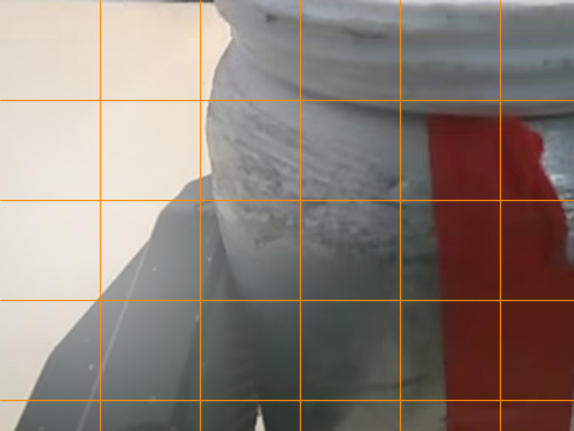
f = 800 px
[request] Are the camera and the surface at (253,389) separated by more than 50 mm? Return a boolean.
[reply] True
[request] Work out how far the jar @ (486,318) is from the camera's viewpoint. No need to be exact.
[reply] ~59 mm.
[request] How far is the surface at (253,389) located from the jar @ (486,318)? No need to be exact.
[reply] ~30 mm.
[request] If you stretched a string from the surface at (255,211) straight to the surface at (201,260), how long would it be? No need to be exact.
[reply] ~11 mm.
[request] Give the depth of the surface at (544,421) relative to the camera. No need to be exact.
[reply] ~63 mm.
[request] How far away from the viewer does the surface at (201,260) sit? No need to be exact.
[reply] ~73 mm.
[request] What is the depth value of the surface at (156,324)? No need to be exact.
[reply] ~67 mm.
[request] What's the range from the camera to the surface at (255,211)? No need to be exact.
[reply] ~64 mm.
